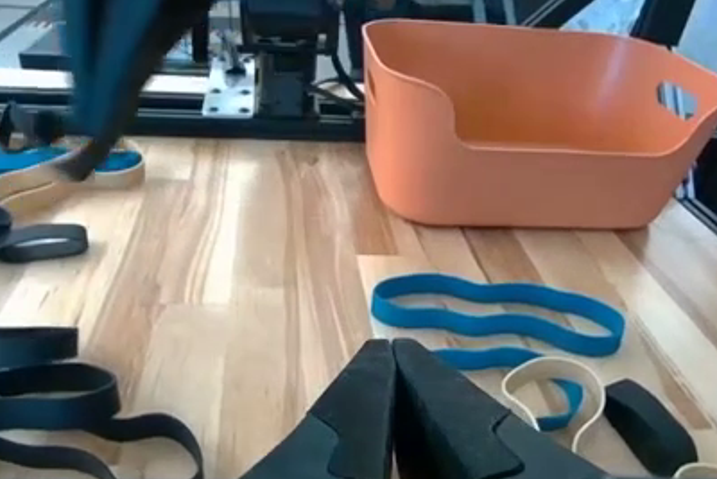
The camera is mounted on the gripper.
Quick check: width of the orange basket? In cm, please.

25.3

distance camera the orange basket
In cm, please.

57.9

